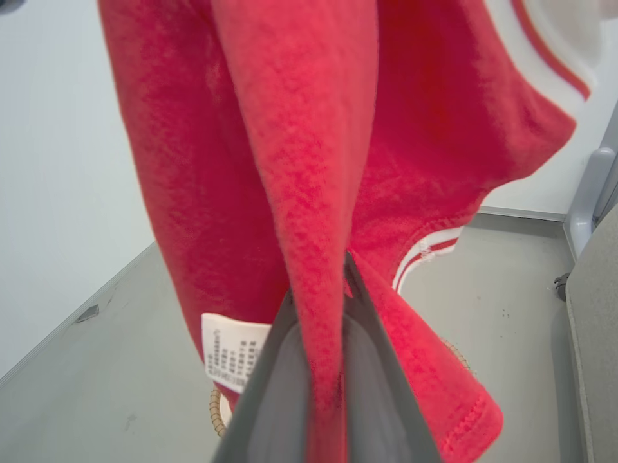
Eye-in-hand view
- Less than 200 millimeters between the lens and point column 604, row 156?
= No
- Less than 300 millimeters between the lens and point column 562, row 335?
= No
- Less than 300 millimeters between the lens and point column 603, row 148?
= No
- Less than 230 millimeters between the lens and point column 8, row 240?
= No
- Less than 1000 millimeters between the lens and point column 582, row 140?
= Yes
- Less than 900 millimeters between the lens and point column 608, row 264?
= Yes
